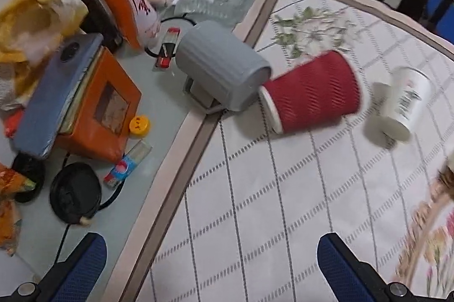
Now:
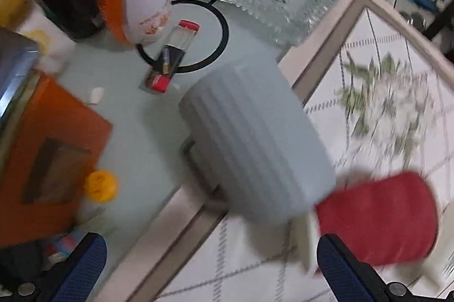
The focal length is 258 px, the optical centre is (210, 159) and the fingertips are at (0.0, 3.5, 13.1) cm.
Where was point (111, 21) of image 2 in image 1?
[128, 35]
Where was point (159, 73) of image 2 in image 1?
[162, 57]
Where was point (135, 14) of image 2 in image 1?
[141, 26]
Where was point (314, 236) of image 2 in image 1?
[270, 104]
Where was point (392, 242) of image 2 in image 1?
[322, 95]
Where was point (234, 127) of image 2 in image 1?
[203, 56]
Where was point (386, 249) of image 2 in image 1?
[320, 101]
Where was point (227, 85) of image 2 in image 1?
[194, 39]
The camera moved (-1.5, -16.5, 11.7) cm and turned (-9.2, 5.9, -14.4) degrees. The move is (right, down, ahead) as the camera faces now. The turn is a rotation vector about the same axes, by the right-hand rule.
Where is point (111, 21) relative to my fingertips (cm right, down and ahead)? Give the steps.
Same point in image 1: (128, 35)
Lens distortion: too large to triangulate
Estimated depth ≈ 20.3 cm
Right of the camera ≈ -9.2 cm
Down from the camera ≈ -13.0 cm
Offset = (right, down, depth) - fingertips = (-9.2, -13.0, 20.3) - (0.0, 3.5, 13.1) = (-9.2, -16.5, 7.2) cm
If I closed now, would that point be between the fingertips? no
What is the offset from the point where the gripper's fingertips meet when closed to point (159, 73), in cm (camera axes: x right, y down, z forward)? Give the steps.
Same point in image 1: (162, 57)
Lens distortion: too large to triangulate
Estimated depth ≈ 24.5 cm
Right of the camera ≈ -5.1 cm
Down from the camera ≈ -8.6 cm
Offset = (right, down, depth) - fingertips = (-5.1, -8.6, 24.5) - (0.0, 3.5, 13.1) = (-5.1, -12.1, 11.4) cm
If I closed now, would that point be between the fingertips? no
